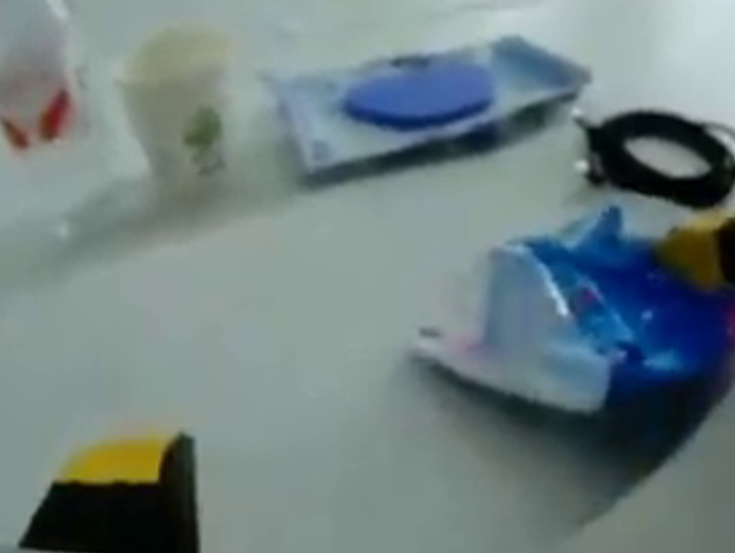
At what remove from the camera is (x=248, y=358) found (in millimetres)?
244

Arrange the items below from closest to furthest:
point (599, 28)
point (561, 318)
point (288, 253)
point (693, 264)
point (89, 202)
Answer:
point (561, 318)
point (693, 264)
point (288, 253)
point (89, 202)
point (599, 28)

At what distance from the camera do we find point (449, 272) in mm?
271

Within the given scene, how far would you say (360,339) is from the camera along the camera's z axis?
0.25m

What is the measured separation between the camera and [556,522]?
18.2 cm

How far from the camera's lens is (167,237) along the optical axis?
0.986 feet

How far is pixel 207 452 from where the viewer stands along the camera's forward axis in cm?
21.3

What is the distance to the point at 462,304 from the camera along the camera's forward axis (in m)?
0.26

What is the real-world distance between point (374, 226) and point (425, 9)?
33.4 cm

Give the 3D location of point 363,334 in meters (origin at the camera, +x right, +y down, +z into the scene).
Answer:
(-0.002, 0.025, 0.249)

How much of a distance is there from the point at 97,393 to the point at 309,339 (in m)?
0.10

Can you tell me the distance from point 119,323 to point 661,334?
9.62 inches

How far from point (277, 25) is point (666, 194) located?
390 millimetres

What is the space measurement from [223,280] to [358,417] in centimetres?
10.1

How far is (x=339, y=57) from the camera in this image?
17.53 inches

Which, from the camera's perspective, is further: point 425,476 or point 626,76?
point 626,76

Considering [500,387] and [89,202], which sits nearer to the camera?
[500,387]

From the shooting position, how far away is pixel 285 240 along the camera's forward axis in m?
0.29

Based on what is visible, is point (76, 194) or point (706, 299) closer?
point (706, 299)

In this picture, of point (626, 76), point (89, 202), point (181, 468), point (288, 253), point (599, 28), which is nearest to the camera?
point (181, 468)

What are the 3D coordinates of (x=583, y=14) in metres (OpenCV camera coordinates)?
(0.217, -0.274, 0.519)

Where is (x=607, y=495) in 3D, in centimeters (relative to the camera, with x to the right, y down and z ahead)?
(8.2, 8.3, 18.5)
